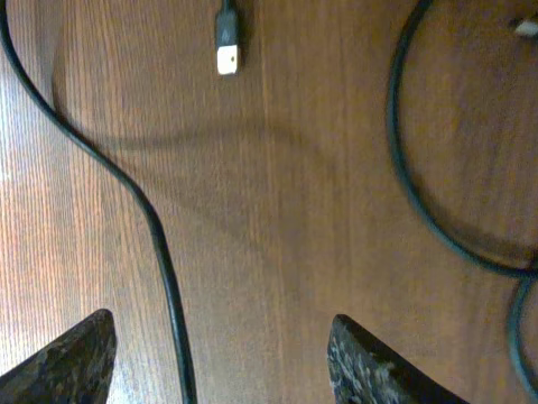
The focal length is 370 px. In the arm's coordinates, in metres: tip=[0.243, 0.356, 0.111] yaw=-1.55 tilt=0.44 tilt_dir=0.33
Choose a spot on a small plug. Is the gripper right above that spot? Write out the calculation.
Small plug: at (226, 21)
Going straight down, the gripper lands at: (256, 252)
Offset right in the image ≈ -0.016 m
Offset up in the image ≈ 0.126 m
Image right, in the arm's axes = (cos(yaw), sin(yaw)) = (cos(-1.55), sin(-1.55)) = (0.021, -1.000)
Image up, in the arm's axes = (-sin(yaw), cos(yaw)) = (1.000, 0.021)
Move = offset right × image right + offset up × image up = -0.016 × (0.021, -1.000) + 0.126 × (1.000, 0.021) = (0.126, 0.019) m
Goal = tip + move = (0.243, 0.356) + (0.126, 0.019) = (0.369, 0.375) m
Length of the move = √(0.126² + 0.019²) = 0.127 m
Lined up (within 0.02 m)? 0.127 ≥ 0.02, so no
